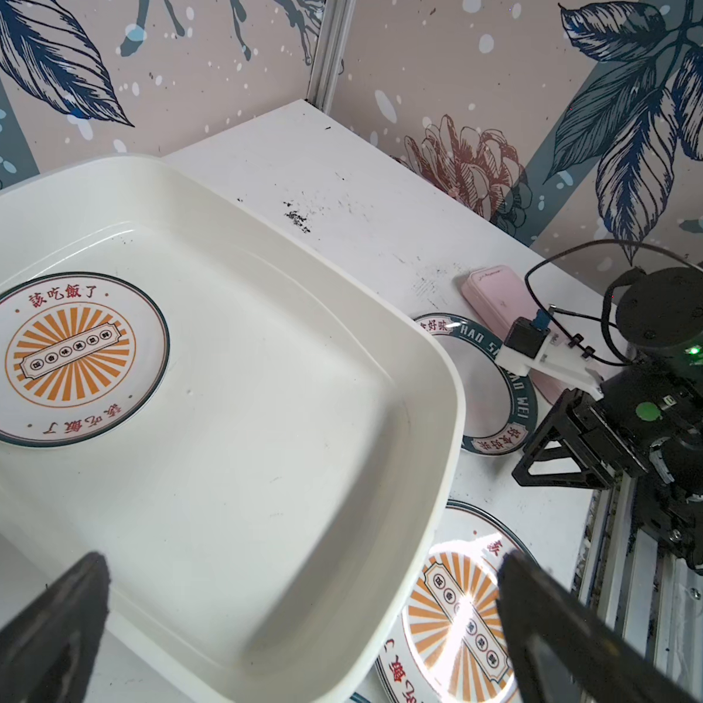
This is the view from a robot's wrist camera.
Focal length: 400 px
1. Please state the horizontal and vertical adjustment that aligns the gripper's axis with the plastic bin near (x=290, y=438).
The gripper should go 0.7 centimetres to the left and 16.9 centimetres down.
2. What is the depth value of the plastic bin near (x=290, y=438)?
39.5 centimetres.
